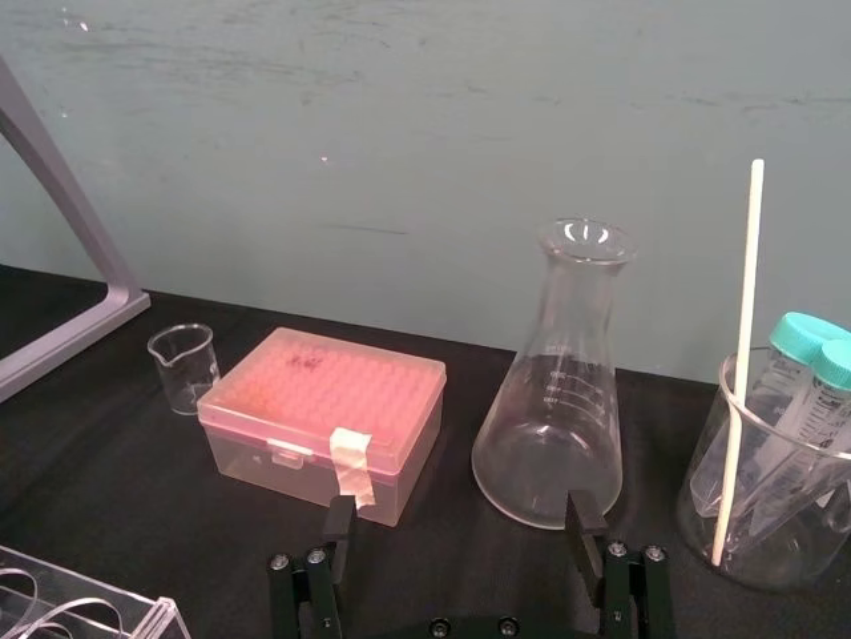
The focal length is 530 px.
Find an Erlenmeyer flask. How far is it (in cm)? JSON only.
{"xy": [551, 398], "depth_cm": 24.9}
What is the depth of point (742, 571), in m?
0.250
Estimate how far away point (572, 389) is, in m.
0.246
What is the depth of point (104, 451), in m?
0.320
